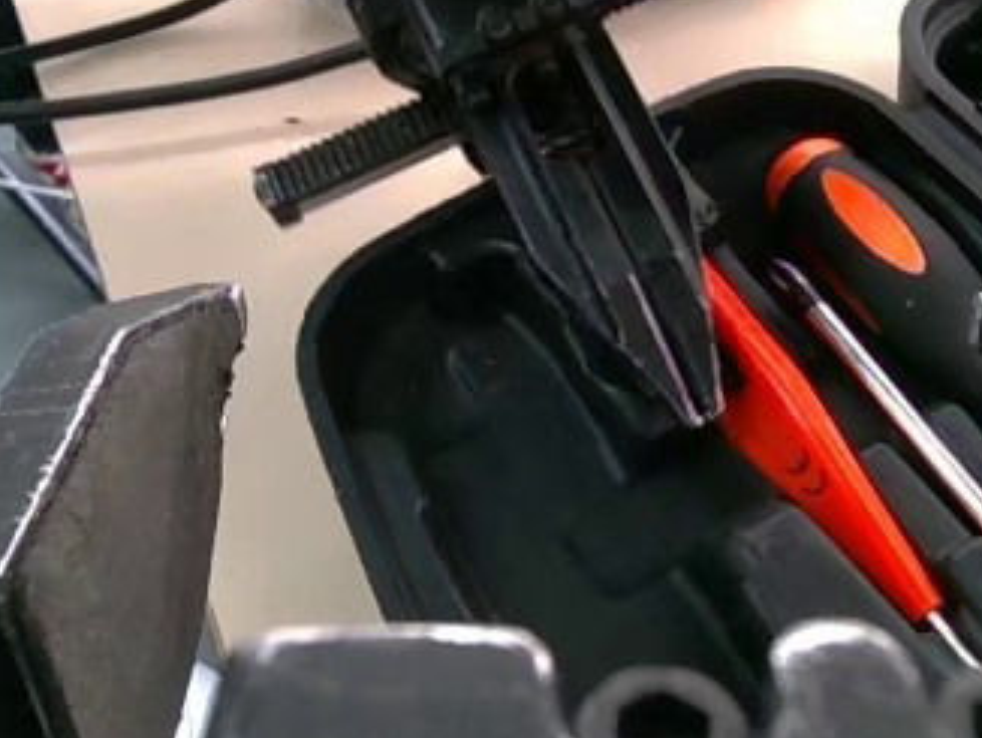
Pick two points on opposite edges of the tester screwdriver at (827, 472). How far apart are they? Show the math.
Physical size ≈ 1.4 cm
Edge pixels: (788, 499), (855, 453)
Size in the image = √((855 − 788)² + (499 − 453)²) = 81 px
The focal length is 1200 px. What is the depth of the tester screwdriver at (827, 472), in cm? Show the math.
Depth = focal length × physical size / size in the image = 1200 × 1.4 / 81 = 20.7 cm
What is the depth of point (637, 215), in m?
0.217
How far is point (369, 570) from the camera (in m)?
0.199
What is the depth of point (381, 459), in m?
0.216
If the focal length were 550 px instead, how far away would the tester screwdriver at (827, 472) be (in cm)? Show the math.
Depth = focal length × physical size / size in the image = 550 × 1.4 / 81 = 9.5 cm
